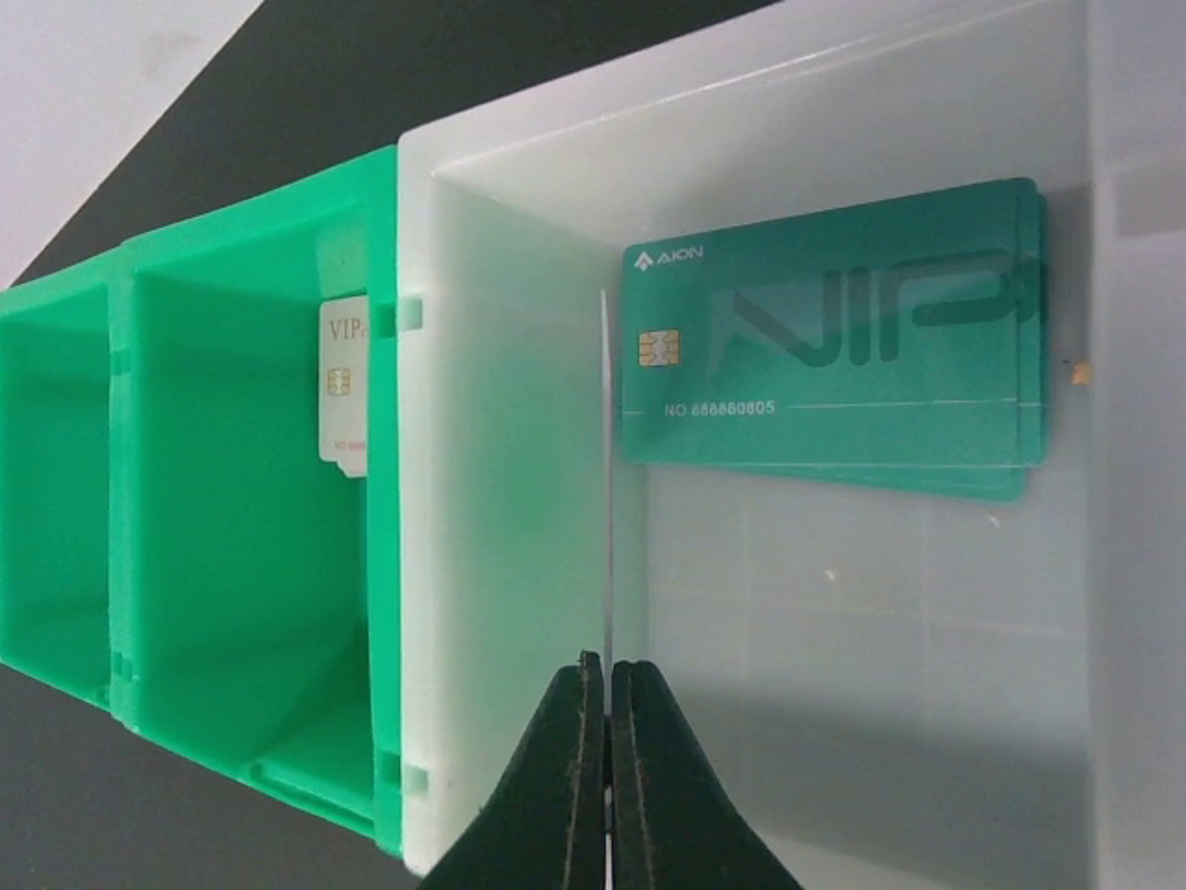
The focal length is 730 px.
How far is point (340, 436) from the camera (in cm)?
24.2
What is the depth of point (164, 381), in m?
0.208
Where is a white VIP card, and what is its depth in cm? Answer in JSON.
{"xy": [343, 342], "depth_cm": 24.0}
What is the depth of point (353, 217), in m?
0.157
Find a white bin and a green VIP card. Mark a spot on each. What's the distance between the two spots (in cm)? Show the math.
White bin: at (875, 657), depth ≈ 16.3 cm
Green VIP card: at (855, 343), depth ≈ 15.0 cm
Gap in the image plane ≈ 6.9 cm
Depth gap = 16.3 - 15.0 = 1.3 cm
Straight-line distance = √(gap in the image plane² + depth gap²) = √(6.9² + 1.3²) = 7.0 cm
